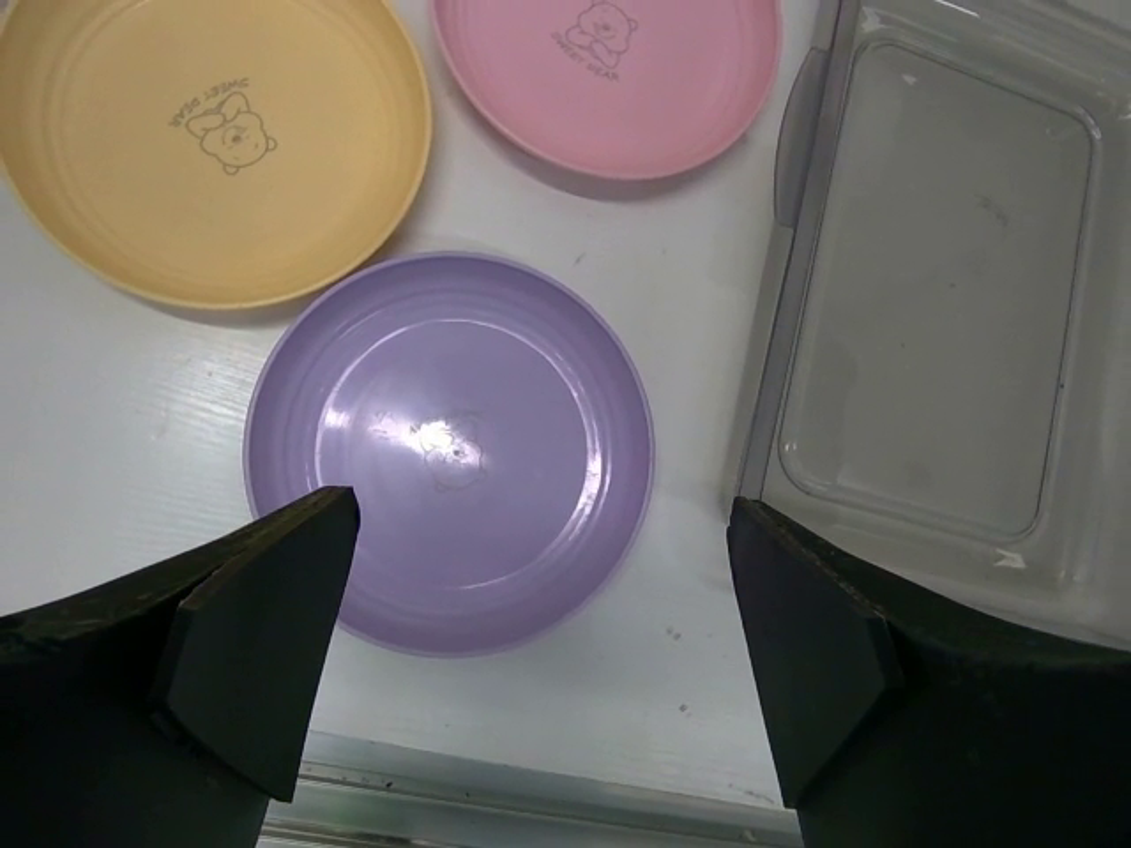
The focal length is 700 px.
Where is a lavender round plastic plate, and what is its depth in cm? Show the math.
Position in the image: (453, 387)
Opposite edges: (332, 291), (576, 609)
Apparent span = sqrt((576 - 332)**2 + (609 - 291)**2) = 401 px
Real span ~ 19.7 cm
Distance = focal length * real span / apparent span = 700 * 19.7 / 401 = 34.4 cm
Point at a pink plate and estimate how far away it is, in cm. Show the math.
Position in the image: (622, 89)
Opposite edges: (463, 90), (769, 90)
Apparent span = 769 - 463 = 306 px
Real span ~ 17.5 cm
Distance = focal length * real span / apparent span = 700 * 17.5 / 306 = 40.0 cm
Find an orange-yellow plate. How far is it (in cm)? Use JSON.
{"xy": [221, 154], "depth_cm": 34.9}
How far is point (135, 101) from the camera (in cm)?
34.3
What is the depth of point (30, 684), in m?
0.061
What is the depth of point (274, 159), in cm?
35.4
